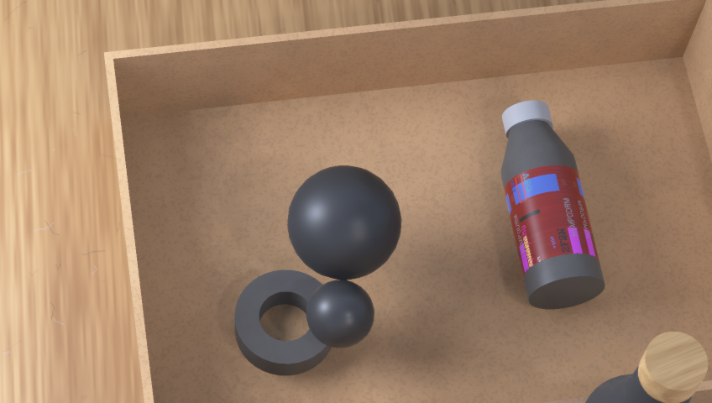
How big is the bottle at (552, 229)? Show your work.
Physical size: about 13.1 cm
Edges: (522, 101), (570, 307)
Apparent size = sqrt((570 - 522)^2 + (307 - 101)^2) = 212 px
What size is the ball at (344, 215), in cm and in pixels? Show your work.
Physical size: about 6.5 cm
Edges: (344, 165), (344, 279)
Apparent size = 279 - 165 = 114 px
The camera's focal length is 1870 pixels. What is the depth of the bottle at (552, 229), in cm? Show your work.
Distance = focal length * physical size / apparent size = 1870 * 13.1 / 212 = 115.6 cm
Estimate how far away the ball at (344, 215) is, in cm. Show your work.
Distance = focal length * physical size / apparent size = 1870 * 6.5 / 114 = 106.6 cm
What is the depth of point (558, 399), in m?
1.112
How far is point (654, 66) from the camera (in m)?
1.222
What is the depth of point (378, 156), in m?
1.179
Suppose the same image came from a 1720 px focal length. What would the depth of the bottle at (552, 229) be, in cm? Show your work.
Distance = focal length * physical size / apparent size = 1720 * 13.1 / 212 = 106.3 cm
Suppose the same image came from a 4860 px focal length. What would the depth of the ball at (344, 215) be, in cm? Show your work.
Distance = focal length * physical size / apparent size = 4860 * 6.5 / 114 = 277.1 cm
